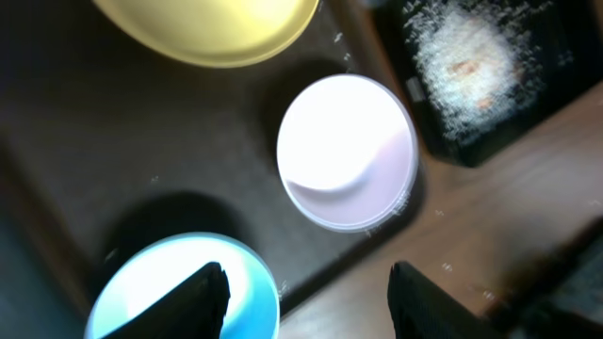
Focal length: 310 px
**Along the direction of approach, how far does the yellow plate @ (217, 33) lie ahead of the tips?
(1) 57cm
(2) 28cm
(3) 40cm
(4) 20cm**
(4)

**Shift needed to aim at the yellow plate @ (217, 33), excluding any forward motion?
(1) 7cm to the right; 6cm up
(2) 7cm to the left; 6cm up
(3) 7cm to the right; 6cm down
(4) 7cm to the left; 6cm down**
(2)

